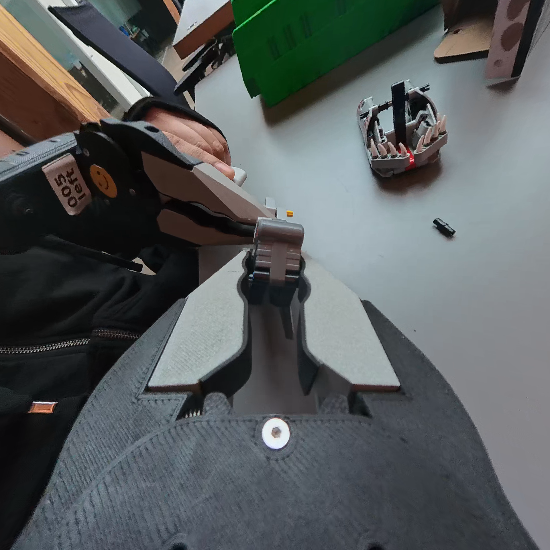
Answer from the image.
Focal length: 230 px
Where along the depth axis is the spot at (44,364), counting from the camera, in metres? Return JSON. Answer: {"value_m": 0.213}
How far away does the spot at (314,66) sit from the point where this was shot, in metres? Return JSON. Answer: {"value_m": 0.341}
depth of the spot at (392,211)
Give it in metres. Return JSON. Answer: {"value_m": 0.194}
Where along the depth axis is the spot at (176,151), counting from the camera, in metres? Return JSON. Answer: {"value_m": 0.147}
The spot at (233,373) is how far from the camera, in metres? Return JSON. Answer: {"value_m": 0.070}
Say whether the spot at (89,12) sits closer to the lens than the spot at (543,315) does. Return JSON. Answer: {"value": false}
